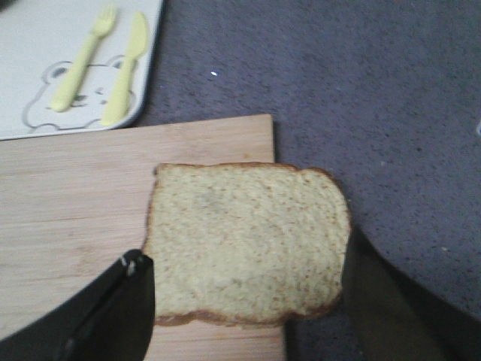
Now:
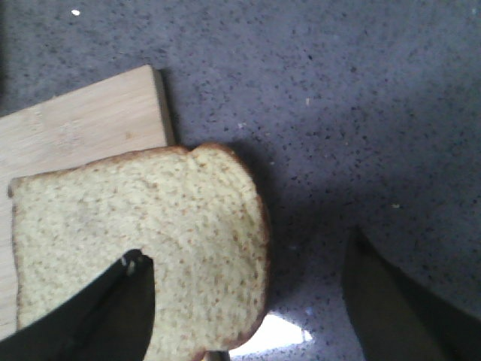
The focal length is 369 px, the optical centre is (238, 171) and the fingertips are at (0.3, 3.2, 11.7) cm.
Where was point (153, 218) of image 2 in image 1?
[265, 209]
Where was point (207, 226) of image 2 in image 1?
[306, 223]
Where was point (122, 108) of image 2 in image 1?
[245, 137]
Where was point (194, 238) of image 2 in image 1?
[294, 228]
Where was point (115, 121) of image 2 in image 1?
[237, 145]
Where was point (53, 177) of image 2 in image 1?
[191, 168]
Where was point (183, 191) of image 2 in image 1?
[290, 195]
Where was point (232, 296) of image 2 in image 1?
[319, 276]
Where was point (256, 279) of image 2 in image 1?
[339, 268]
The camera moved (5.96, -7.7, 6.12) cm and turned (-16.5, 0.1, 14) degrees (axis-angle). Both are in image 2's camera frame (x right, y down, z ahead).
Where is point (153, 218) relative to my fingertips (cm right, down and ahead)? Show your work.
Match in image 1: (265, 209)
Lens distortion: small
With the camera's turn undone = (265, 209) rotated by (16.5, -0.1, -14) degrees = (260, 95)
Disparity in y = 95 - 218 = -123 px
Pixels from centre = 95 - 171 = -76 px
Depth = (focal length · move down - pixels from centre · move ahead) / disparity = (369 · (-7.7) - (-76) · 6.12) / (-123) = (-2841.3 - (-465.12)) / (-123) = -2376.18 / (-123) = 19.3 cm
Right of the camera = (x - centre x) · depth / focal length = (153 - 238) · 19.3 / 369 = -4.4 cm
Down from the camera = (y - centre y) · depth / focal length = (218 - 171) · 19.3 / 369 = 2.5 cm
Offset = (right, down, depth) - fingertips = (-4.4, 2.5, 19.3) - (0.3, 3.2, 11.7) = (-4.7, -0.7, 7.6) cm
Would the fingertips close on that exact spot? no
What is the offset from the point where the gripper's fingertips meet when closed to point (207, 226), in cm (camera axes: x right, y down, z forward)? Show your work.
Match in image 1: (306, 223)
Lens distortion: small
With the camera's turn undone = (306, 223) rotated by (16.5, -0.1, -14) degrees = (303, 99)
Disparity in y = 99 - 226 = -127 px
Pixels from centre = 99 - 171 = -72 px
Depth = (focal length · move down - pixels from centre · move ahead) / disparity = (369 · (-7.7) - (-72) · 6.12) / (-127) = (-2841.3 - (-440.64)) / (-127) = -2400.66 / (-127) = 18.9 cm
Right of the camera = (x - centre x) · depth / focal length = (207 - 238) · 18.9 / 369 = -1.6 cm
Down from the camera = (y - centre y) · depth / focal length = (226 - 171) · 18.9 / 369 = 2.8 cm
Offset = (right, down, depth) - fingertips = (-1.6, 2.8, 18.9) - (0.3, 3.2, 11.7) = (-1.9, -0.4, 7.2) cm
Would the fingertips close on that exact spot? no
